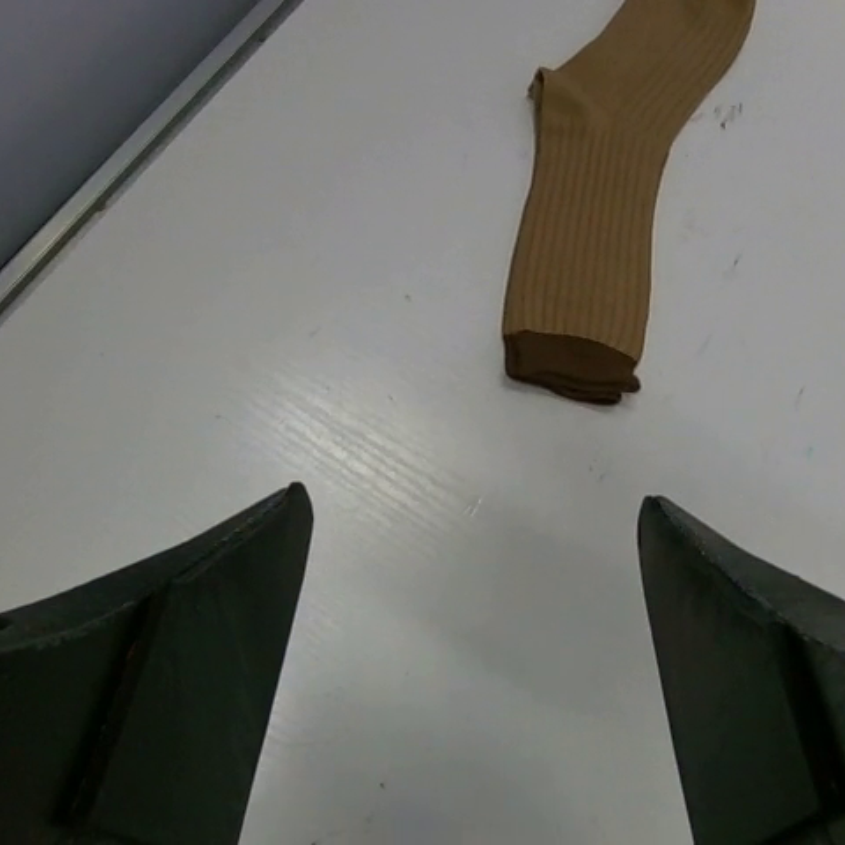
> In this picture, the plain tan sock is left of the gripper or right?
Right
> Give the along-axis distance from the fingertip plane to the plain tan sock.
0.329 metres
